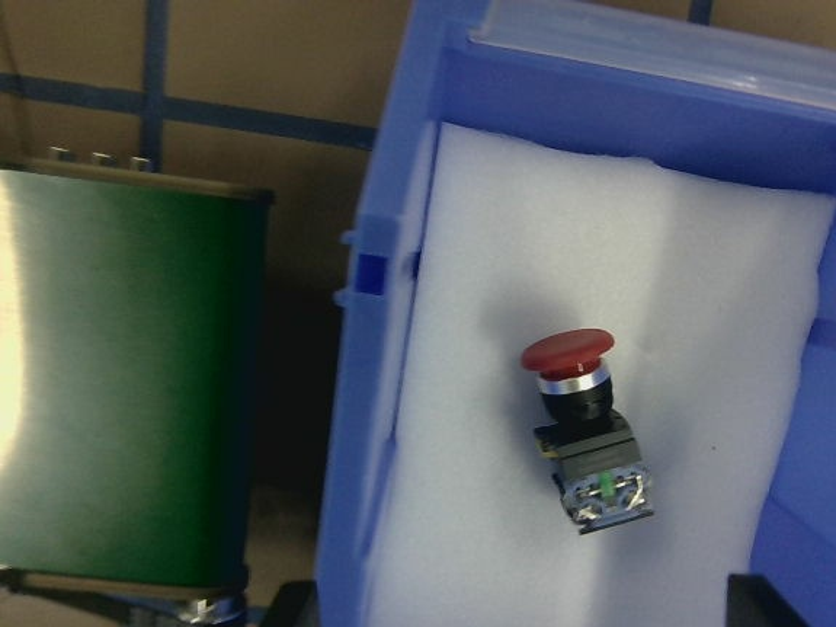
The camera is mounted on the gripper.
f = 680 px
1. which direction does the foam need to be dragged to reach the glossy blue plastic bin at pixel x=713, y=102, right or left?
right
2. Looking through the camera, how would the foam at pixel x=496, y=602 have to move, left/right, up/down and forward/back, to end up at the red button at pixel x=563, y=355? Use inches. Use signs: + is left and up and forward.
[-0.9, +4.5, -1.9]
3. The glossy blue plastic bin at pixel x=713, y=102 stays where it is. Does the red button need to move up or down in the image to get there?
up
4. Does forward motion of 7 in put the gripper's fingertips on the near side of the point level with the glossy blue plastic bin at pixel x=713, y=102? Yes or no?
No
